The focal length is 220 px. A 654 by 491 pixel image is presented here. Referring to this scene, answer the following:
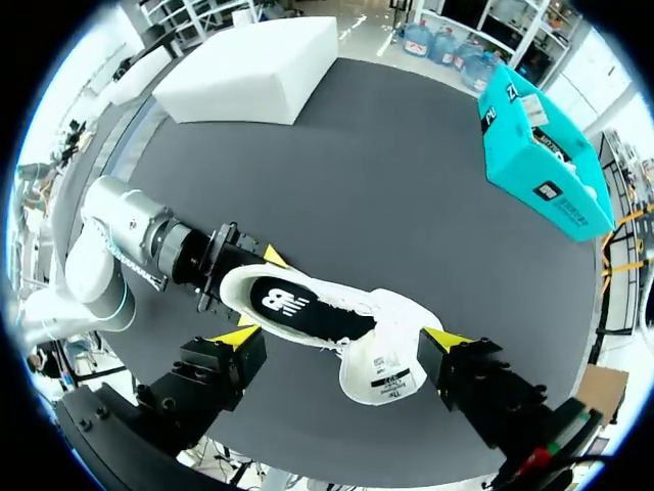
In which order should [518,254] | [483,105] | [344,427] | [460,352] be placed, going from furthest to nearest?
[483,105], [518,254], [344,427], [460,352]

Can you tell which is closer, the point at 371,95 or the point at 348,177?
the point at 348,177

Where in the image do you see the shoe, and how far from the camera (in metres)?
(328,328), 0.266 metres

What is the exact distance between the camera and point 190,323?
29.8cm

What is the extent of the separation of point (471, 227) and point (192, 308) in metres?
0.514

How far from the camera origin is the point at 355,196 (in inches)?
13.23

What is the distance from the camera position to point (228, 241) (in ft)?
0.845

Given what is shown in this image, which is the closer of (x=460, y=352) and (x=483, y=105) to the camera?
(x=460, y=352)

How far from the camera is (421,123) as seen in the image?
1.205ft

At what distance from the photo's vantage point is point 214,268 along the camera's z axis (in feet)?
0.820

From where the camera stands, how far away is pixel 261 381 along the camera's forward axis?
0.932ft

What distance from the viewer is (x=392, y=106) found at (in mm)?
375

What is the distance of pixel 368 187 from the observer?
339mm

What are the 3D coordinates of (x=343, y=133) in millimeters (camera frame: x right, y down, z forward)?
(2, -221, 359)

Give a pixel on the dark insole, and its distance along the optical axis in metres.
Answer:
(296, 307), 0.269 metres

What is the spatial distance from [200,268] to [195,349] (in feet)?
0.708

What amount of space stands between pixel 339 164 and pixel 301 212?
0.107 meters

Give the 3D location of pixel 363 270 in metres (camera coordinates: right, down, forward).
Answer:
(0.031, 0.028, 0.316)

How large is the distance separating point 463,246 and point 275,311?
312mm
